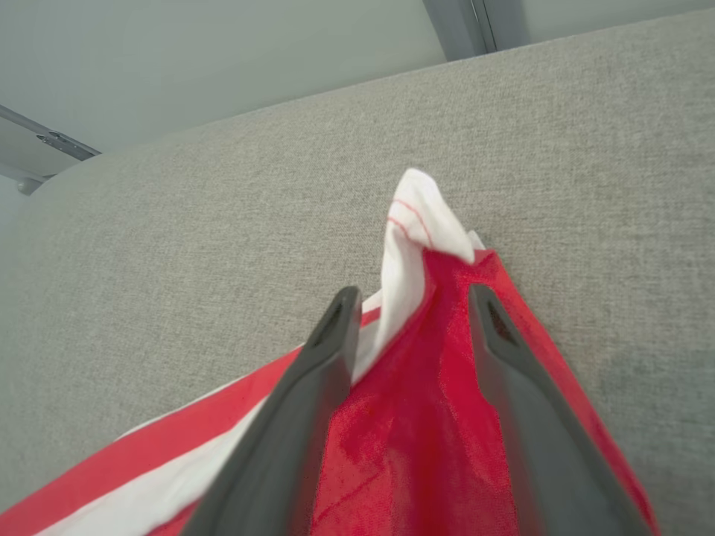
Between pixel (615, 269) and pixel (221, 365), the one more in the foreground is pixel (615, 269).
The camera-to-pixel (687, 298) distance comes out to 106 mm.
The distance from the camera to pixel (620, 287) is 116 mm.
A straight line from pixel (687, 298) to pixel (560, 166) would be 69 mm long.
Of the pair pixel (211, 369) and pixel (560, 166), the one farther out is pixel (211, 369).
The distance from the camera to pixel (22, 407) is 263 mm.
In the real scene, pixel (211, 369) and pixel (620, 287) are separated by 180 mm, point to point.
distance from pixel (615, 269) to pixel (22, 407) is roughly 359 mm
